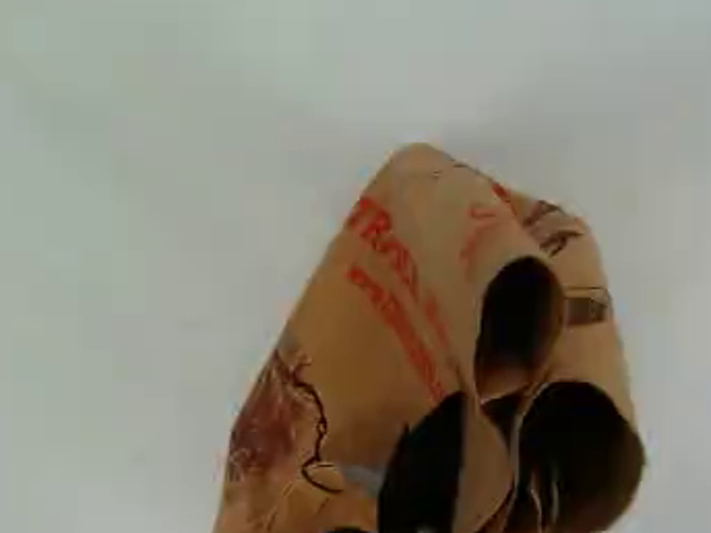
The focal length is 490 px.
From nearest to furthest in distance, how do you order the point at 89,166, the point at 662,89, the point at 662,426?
the point at 662,89, the point at 662,426, the point at 89,166

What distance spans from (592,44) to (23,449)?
658 millimetres

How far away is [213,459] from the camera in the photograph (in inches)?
20.60

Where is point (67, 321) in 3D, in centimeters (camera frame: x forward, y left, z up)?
(51.8, 26.0, -5.4)

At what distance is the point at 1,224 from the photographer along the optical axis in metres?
0.509

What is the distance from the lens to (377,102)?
41.9 cm

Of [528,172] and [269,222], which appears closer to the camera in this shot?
[528,172]

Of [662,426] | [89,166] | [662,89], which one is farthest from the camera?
[89,166]

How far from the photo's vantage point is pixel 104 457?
1.791 feet

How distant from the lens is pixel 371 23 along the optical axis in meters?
0.410

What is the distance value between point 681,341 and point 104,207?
522 mm

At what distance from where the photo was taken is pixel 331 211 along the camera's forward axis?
17.53 inches

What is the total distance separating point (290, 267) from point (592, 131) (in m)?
0.280

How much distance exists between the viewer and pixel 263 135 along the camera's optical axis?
0.444m

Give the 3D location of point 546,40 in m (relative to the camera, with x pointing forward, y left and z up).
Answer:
(0.383, -0.147, 0.174)

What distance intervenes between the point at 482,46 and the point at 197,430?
43.7 cm

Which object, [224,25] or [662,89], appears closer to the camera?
[662,89]

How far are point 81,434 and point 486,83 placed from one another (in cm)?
51.1

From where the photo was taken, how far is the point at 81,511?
56.8 cm

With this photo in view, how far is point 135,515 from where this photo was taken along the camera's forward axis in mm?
556

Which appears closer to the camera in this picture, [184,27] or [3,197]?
[184,27]

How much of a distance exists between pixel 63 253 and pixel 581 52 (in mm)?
471

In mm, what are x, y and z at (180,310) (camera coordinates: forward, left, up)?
(493, 155, -43)
